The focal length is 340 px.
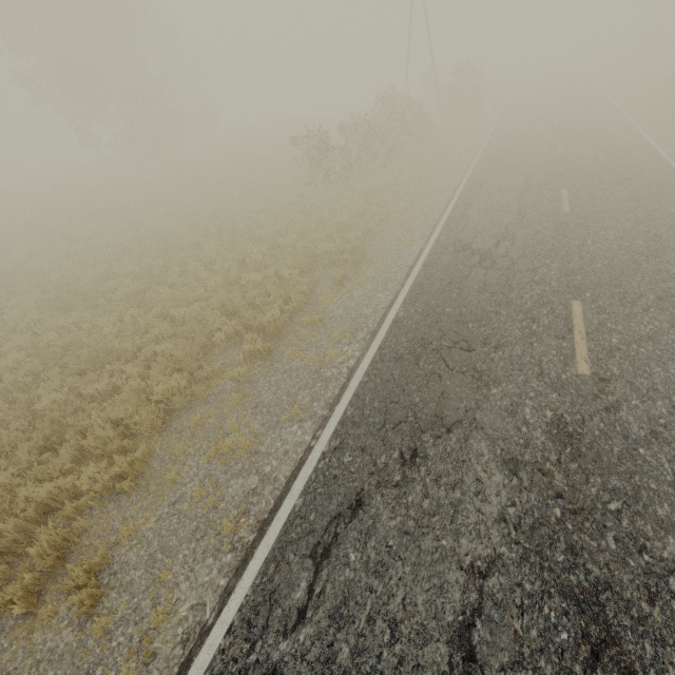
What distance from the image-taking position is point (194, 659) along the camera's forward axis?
11.8ft

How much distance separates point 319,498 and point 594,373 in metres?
4.82

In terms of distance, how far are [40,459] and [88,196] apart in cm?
2619

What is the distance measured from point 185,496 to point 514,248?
31.4 ft

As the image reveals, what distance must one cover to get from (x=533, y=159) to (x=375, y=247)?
1003cm

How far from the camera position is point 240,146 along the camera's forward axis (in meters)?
32.5

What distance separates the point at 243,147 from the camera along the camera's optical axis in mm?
32500

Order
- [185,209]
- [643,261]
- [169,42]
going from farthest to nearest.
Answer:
[169,42], [185,209], [643,261]

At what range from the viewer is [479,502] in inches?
168

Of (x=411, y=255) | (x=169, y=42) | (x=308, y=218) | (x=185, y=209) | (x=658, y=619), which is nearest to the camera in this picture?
(x=658, y=619)

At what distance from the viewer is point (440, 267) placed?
30.1 feet

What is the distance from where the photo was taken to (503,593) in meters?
3.52

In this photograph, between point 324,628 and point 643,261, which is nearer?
point 324,628

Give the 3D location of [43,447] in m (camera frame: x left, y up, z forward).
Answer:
(5.70, -2.14, 6.55)

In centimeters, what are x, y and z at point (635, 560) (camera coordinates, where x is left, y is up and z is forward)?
(-315, -235, 356)

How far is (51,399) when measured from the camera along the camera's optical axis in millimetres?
7699

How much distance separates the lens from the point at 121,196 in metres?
22.2

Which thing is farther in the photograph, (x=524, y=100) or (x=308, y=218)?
(x=524, y=100)

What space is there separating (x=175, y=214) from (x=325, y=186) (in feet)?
26.1

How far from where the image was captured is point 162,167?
3125cm

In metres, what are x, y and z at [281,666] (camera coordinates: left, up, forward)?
(0.57, -3.30, 3.39)

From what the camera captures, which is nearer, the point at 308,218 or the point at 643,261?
the point at 643,261
